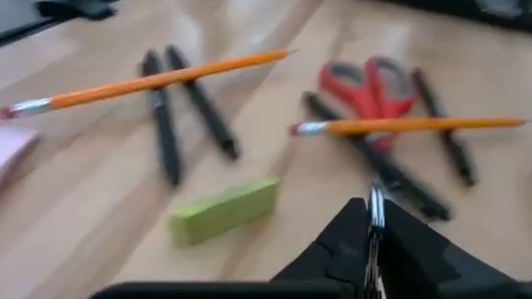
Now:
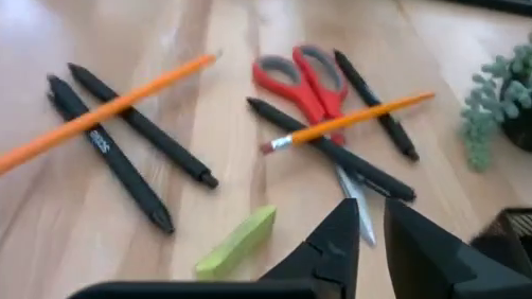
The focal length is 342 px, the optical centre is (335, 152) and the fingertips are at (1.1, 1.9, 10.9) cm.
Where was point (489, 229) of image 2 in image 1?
out of view
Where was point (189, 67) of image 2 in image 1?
[259, 57]
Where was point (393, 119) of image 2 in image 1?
[459, 136]
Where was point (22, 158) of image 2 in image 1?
[89, 99]
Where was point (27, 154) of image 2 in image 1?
[93, 96]
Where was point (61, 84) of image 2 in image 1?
[154, 55]
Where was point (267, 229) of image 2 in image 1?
[265, 204]
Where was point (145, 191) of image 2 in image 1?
[171, 144]
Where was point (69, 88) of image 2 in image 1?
[157, 59]
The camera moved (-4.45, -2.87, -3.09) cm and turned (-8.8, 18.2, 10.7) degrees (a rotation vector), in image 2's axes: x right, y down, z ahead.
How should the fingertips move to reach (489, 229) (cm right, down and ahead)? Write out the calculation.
Match in image 1: out of view, so can't triangulate
Estimated depth ≈ 19.5 cm
Right of the camera = (x - centre x) * depth / focal length = (489 - 335) * 19.5 / 342 = 8.8 cm
Down from the camera = (y - centre y) * depth / focal length = (229 - 152) * 19.5 / 342 = 4.4 cm
From the fingertips = (right, down, depth) - fingertips = (8.8, 4.4, 19.5) - (1.1, 1.9, 10.9) = (7.7, 2.5, 8.6) cm
Between the fingers? no
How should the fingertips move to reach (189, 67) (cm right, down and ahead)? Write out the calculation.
Match in image 1: (259, 57)
Lens distortion: small
With the camera's turn undone = (259, 57) rotated by (8.8, -18.2, -10.7) degrees = (96, 9)
Shift in x = 96 - 189 = -93 px
Pixels from centre = 96 - 335 = -239 px
Depth = (focal length * move right - pixels from centre * move ahead) / shift = (342 * (-4.45) - (-239) * (-3.09)) / (-93) = (-1521.9 - 738.51) / (-93) = -2260.41 / (-93) = 24.3 cm
Right of the camera = (x - centre x) * depth / focal length = (189 - 335) * 24.3 / 342 = -10.4 cm
Down from the camera = (y - centre y) * depth / focal length = (67 - 152) * 24.3 / 342 = -6.0 cm
From the fingertips = (right, down, depth) - fingertips = (-10.4, -6.0, 24.3) - (1.1, 1.9, 10.9) = (-11.5, -7.9, 13.4) cm
Between the fingers? no
